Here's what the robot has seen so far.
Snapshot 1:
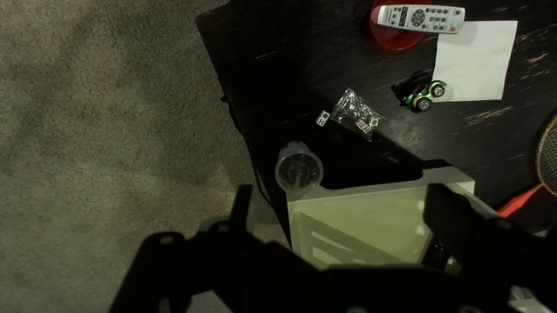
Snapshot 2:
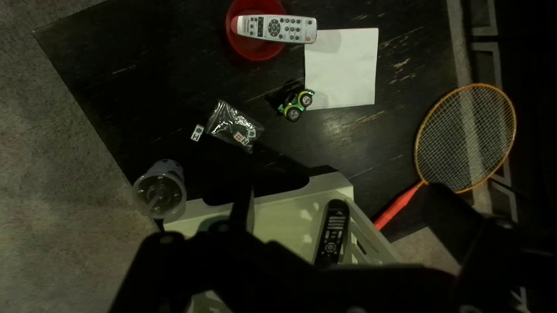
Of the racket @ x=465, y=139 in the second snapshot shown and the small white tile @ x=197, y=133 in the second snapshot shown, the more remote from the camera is the racket.
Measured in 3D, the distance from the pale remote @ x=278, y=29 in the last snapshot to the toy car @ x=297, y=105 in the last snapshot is 0.15 m.
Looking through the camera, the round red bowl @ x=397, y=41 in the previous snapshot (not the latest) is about 0.65 m away.
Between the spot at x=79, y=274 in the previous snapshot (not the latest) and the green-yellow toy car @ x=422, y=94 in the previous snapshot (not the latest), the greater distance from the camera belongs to the spot at x=79, y=274 in the previous snapshot (not the latest).
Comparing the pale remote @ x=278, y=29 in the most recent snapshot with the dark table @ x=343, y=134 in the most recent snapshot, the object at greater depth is the dark table.
